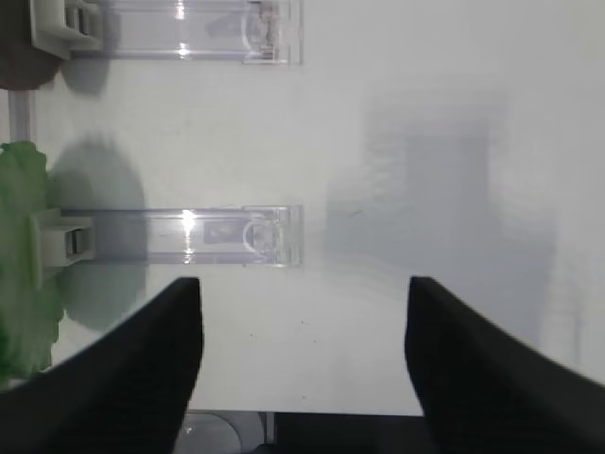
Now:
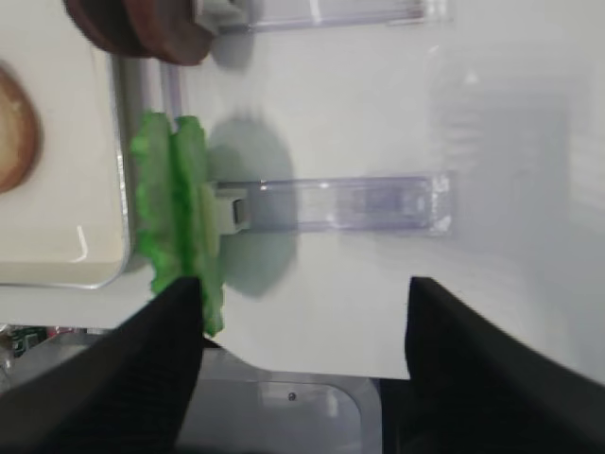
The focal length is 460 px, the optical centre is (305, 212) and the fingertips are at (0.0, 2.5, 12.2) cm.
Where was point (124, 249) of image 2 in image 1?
out of view
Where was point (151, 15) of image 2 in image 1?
out of view
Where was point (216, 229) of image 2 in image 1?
[39, 261]
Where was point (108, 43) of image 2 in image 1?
out of view
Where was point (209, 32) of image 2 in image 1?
[55, 56]
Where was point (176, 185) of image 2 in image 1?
out of view
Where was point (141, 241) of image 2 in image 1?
out of view
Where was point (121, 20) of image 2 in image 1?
out of view
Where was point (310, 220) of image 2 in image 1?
[160, 251]
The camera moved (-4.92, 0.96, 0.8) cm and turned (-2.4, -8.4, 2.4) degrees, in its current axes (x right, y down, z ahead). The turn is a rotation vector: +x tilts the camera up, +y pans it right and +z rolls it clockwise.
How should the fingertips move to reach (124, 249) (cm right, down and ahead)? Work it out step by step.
Match in image 1: out of view, so can't triangulate
Depth ≈ 28.5 cm
Right of the camera = (x - centre x) * depth / focal length = (124 - 305) * 28.5 / 460 = -11.2 cm
Down from the camera = (y - centre y) * depth / focal length = (249 - 212) * 28.5 / 460 = 2.3 cm
Offset = (right, down, depth) - fingertips = (-11.2, 2.3, 28.5) - (0.0, 2.5, 12.2) = (-11.2, -0.2, 16.3) cm
If I closed now, would that point be between the fingertips? no
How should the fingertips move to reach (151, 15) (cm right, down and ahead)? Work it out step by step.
Match in image 1: out of view, so can't triangulate
Depth ≈ 20.4 cm
Right of the camera ≈ -6.7 cm
Down from the camera ≈ -8.6 cm
Offset = (right, down, depth) - fingertips = (-6.7, -8.6, 20.4) - (0.0, 2.5, 12.2) = (-6.7, -11.1, 8.2) cm
If I closed now, would that point be between the fingertips? no
